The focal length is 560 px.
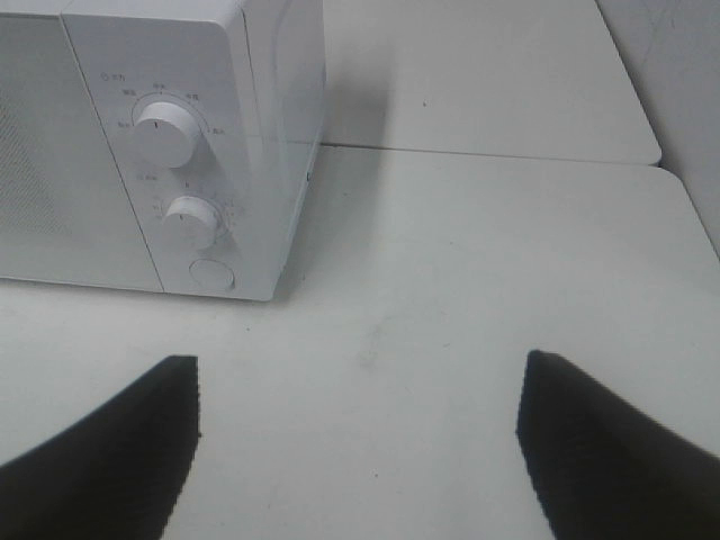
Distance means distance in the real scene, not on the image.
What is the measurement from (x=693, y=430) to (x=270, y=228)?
0.34m

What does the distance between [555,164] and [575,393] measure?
55.9 centimetres

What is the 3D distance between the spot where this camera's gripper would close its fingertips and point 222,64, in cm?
24.9

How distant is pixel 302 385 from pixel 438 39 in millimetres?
576

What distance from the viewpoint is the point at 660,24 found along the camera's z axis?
2.192ft

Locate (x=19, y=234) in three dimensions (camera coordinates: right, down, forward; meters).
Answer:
(-0.261, -0.011, 0.436)

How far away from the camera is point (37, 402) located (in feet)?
1.38

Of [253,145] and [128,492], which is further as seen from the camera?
[253,145]

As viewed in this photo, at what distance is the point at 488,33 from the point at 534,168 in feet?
1.02

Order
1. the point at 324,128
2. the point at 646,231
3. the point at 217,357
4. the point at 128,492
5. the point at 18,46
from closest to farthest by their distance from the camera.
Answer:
the point at 128,492, the point at 18,46, the point at 217,357, the point at 646,231, the point at 324,128

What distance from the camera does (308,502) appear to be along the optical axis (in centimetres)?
36.9

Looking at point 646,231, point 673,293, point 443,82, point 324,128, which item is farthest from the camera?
point 443,82

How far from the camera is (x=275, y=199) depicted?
17.06 inches

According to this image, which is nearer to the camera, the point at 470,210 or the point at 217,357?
the point at 217,357

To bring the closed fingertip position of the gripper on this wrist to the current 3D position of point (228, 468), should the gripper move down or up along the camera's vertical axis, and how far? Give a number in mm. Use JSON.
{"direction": "down", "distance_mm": 118}

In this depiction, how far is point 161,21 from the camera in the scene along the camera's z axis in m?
0.30

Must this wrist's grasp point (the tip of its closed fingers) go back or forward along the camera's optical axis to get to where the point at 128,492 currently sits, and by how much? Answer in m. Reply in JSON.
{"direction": "back", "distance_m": 0.035}

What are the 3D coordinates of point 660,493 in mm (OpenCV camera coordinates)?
(38, 31, 71)

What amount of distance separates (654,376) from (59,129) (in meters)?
0.46

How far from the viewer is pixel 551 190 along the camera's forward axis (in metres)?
0.59

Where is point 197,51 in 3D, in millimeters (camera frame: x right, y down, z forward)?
(-89, -108, 310)

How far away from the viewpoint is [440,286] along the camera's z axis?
19.52 inches

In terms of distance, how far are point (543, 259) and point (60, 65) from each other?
16.10 inches

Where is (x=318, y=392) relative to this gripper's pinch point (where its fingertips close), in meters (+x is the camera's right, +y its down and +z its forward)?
(-0.031, 0.077, 0.304)

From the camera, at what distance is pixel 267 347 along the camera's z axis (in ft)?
1.48

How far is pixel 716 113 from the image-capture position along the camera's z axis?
0.54 m
